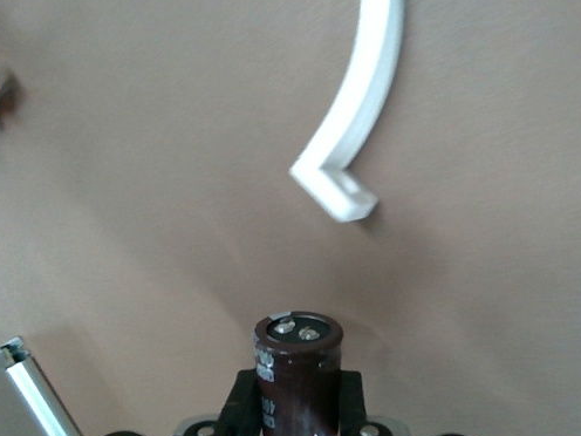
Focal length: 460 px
Camera-to-capacitor at (296,408) range? Reply in plain English. Somewhere near 5 inches.
Depth-wise, which is further back, the spot at (62,244) or the spot at (514,293)? Reply in plain English. That would be the spot at (62,244).
how far away is the spot at (554,386) from the camera in this shot
Reply in plain English. Approximately 6 inches.
Quick one: depth of the spot at (168,423)? Reply in plain English. I'd estimate 9 inches.
How much distance separates the camera from the spot at (346,186)? Reply in plain English. Maybe 6 inches.
Tell me the distance between the camera and the spot at (305,167). Reply in plain English. Close to 6 inches.
